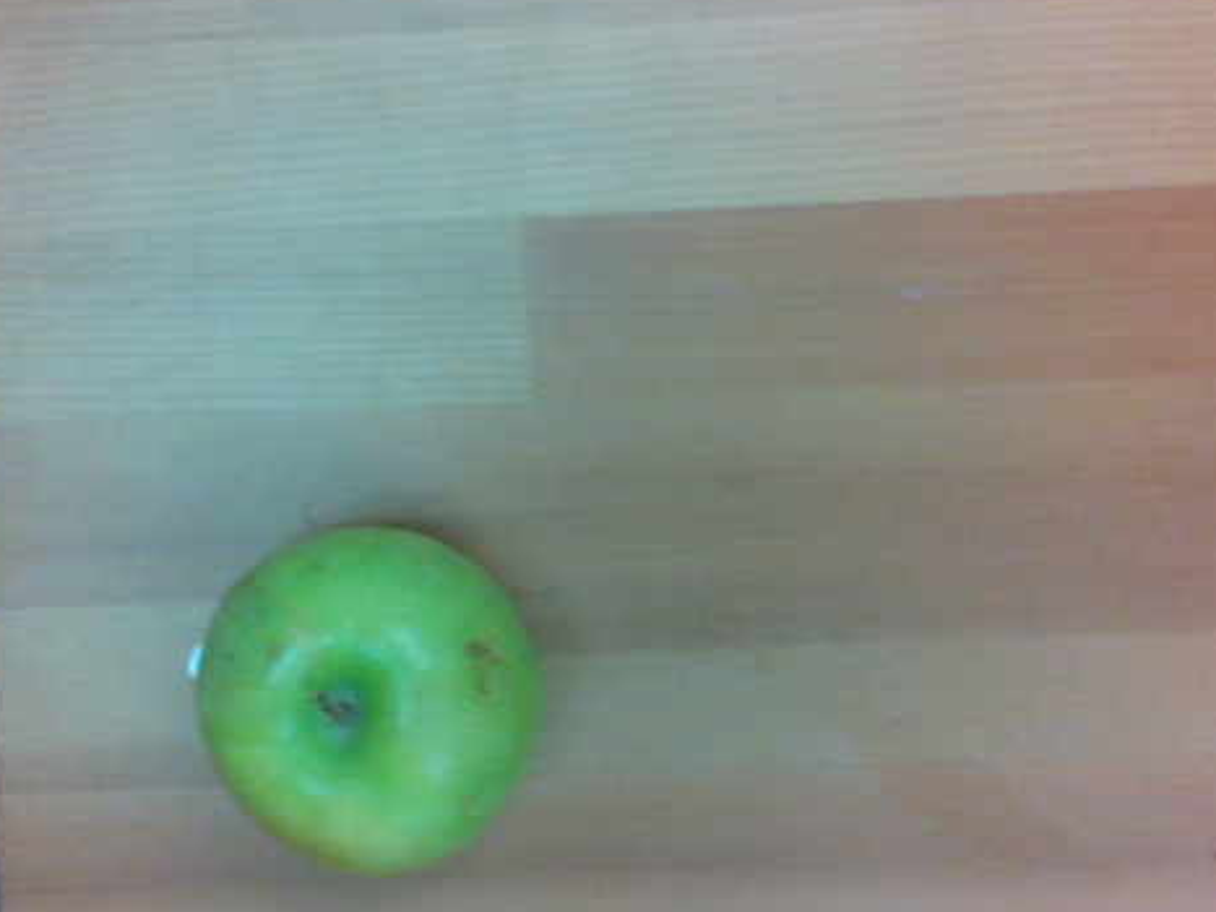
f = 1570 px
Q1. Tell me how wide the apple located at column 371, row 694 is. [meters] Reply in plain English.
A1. The real-world width of the apple located at column 371, row 694 is close to 0.067 m.

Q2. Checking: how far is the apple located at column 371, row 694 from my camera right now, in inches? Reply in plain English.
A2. The apple located at column 371, row 694 lies at roughly 12.0 in from the camera.

